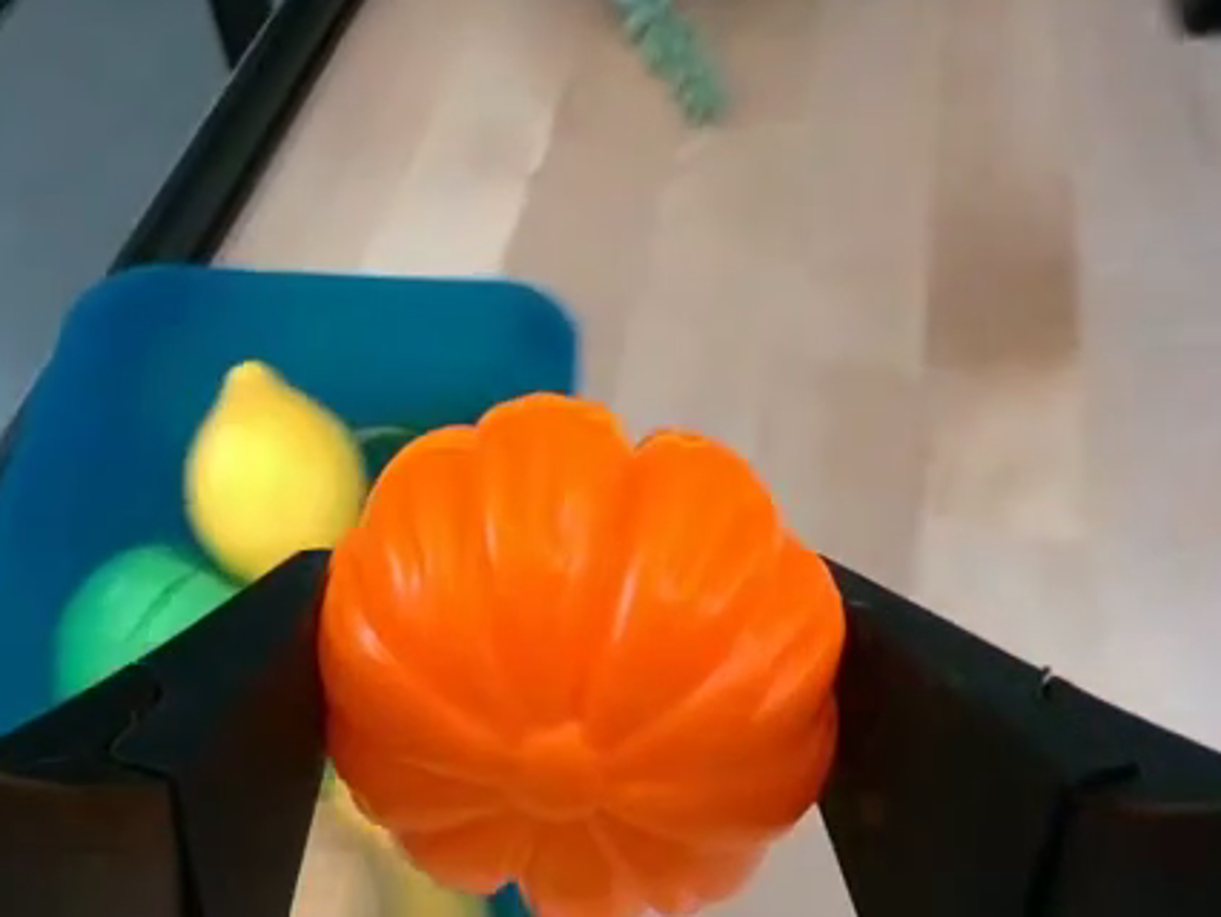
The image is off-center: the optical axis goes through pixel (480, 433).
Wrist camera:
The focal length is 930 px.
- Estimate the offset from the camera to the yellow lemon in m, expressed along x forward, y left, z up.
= (0.220, 0.051, -0.008)
